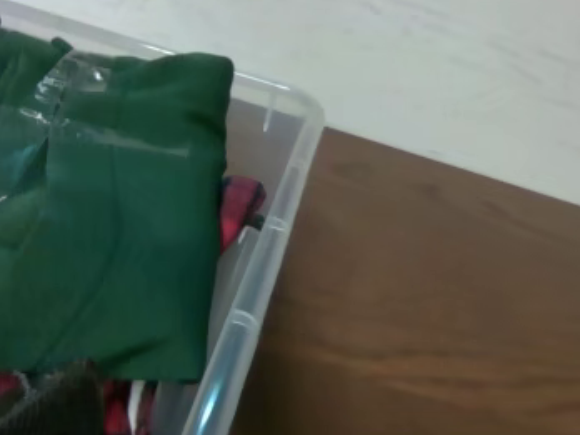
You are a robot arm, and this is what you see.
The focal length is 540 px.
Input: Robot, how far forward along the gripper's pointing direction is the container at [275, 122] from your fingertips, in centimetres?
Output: In the gripper's forward direction, the gap from the tips to the container at [275, 122] measures 22.7 cm.
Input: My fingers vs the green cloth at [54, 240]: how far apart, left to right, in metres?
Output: The off-center distance of the green cloth at [54, 240] from the gripper centerline is 0.083 m to the left.
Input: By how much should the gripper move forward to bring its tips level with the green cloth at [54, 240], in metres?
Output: The forward distance from the fingertips along the tool axis to the green cloth at [54, 240] is 0.054 m.
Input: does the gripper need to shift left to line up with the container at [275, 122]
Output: yes
